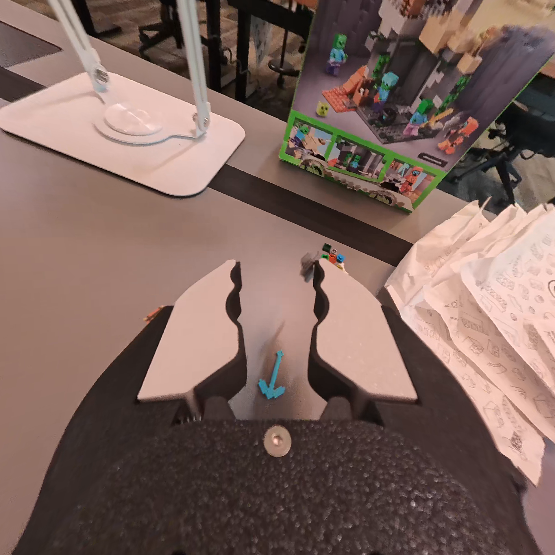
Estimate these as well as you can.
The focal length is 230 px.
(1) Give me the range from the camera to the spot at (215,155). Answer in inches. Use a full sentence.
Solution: In this image, the depth of the spot at (215,155) is roughly 11.1 inches.
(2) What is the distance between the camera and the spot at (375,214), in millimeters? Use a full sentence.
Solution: The spot at (375,214) lies at roughly 295 millimeters from the camera.
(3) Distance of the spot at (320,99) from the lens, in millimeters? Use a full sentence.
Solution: From the viewpoint of this photo, the spot at (320,99) is 245 millimeters away.
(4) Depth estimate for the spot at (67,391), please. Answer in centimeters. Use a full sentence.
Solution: The distance between the lens and the spot at (67,391) is 14.5 centimeters.
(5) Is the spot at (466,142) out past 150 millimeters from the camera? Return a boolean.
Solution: True
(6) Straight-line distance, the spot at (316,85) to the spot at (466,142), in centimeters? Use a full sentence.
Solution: Measured in 3D, the distance from the spot at (316,85) to the spot at (466,142) is 16.4 centimeters.
